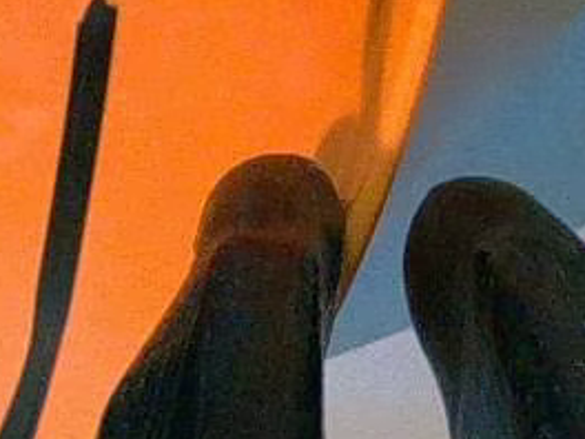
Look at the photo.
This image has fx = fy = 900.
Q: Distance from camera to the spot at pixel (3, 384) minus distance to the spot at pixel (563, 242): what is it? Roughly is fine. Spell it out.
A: one hundred twenty-three millimetres
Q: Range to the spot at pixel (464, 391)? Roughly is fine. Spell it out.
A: eighty-three millimetres
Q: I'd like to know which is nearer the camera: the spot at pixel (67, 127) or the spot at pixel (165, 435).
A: the spot at pixel (165, 435)
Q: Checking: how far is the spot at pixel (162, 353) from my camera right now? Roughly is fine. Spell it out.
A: seventy-one millimetres
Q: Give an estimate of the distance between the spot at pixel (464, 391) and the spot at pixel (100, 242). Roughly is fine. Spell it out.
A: one hundred ten millimetres
